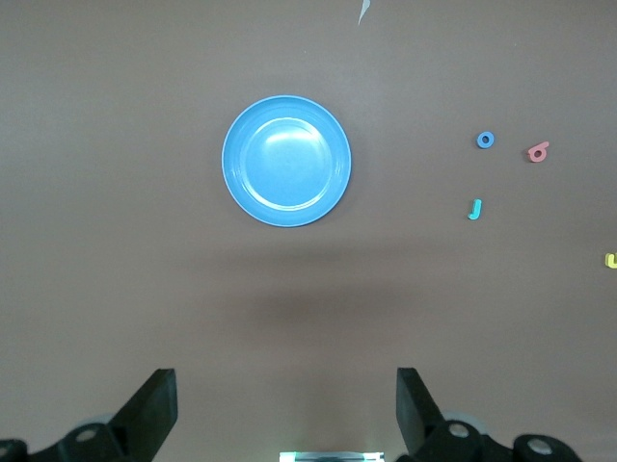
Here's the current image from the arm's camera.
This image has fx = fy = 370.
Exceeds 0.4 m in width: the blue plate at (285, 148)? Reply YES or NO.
NO
